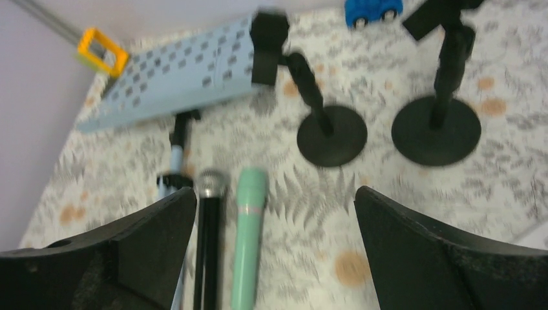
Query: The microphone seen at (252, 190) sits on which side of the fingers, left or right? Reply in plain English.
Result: For alignment with the microphone seen at (252, 190), the direction of travel is left.
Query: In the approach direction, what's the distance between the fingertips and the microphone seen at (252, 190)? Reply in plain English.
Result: Looking down the gripper's axis, the fingertips are behind the microphone seen at (252, 190) by 151 mm.
